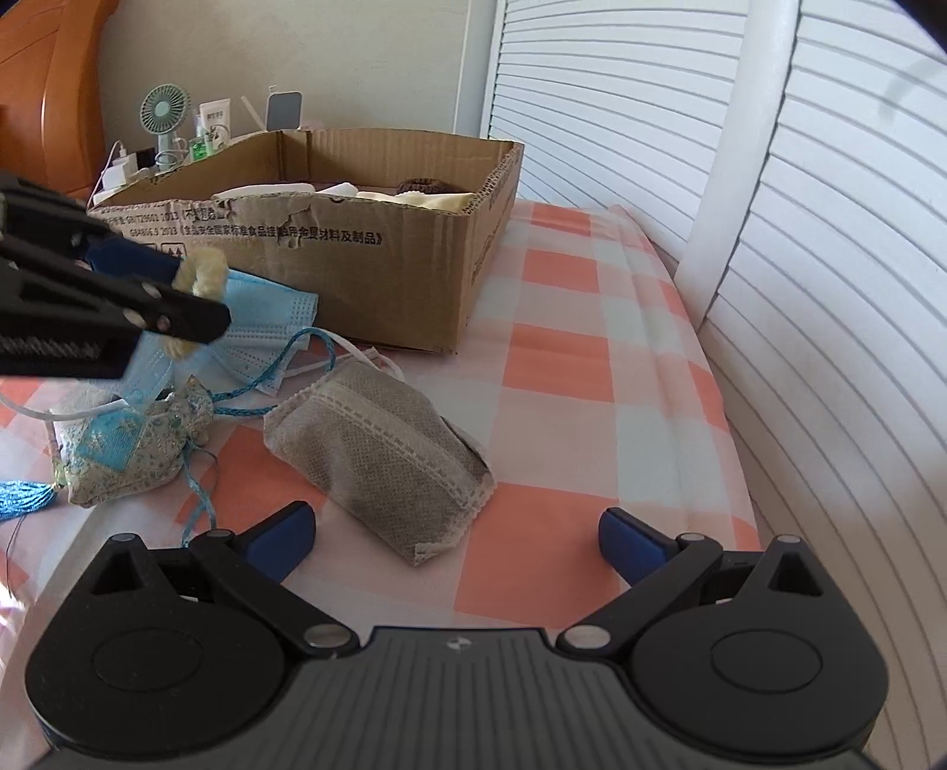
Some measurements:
[request] In terms of the image's left and right, which way does the scrunchie go to reach the grey fabric pouch?
[reply] right
[request] Would a person carrying the floral sachet over to the orange-checked cloth near [569, 368] have to move it toward the right or the left side of the photo?
[reply] right
[request] The mask is the target. Does the fan need to go farther from the camera or closer to it to reach it? Answer with one word.
[reply] closer
[request] Does the fan have to move farther from or closer to the camera to get to the floral sachet?
[reply] closer
[request] Answer down or up: on screen, which way is the fan from the floral sachet?
[reply] up
